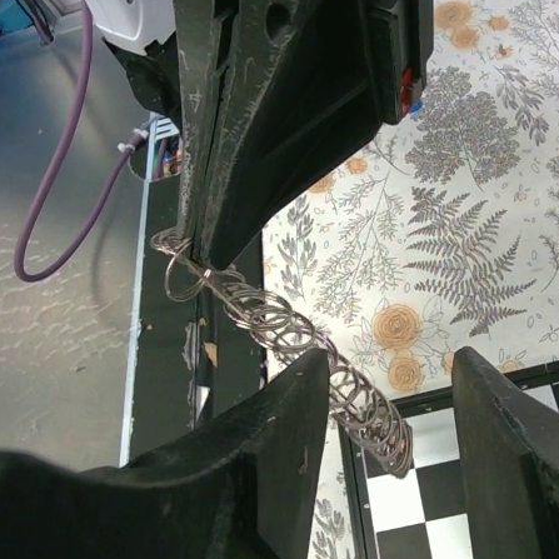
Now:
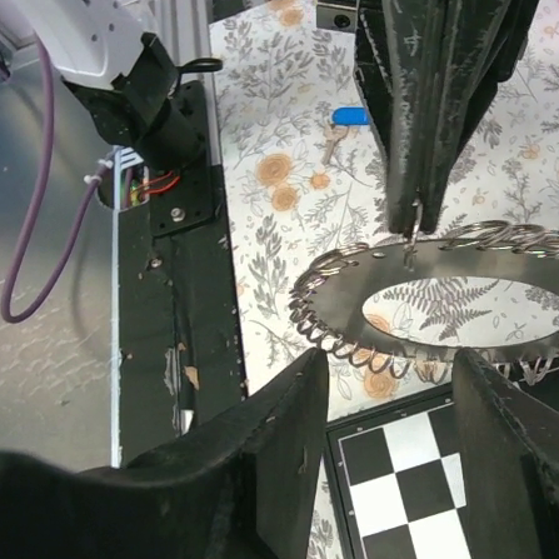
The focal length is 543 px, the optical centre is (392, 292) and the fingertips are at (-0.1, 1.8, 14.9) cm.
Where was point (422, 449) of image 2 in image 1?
[443, 446]
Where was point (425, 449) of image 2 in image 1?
[447, 446]
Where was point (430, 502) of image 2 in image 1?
[449, 501]
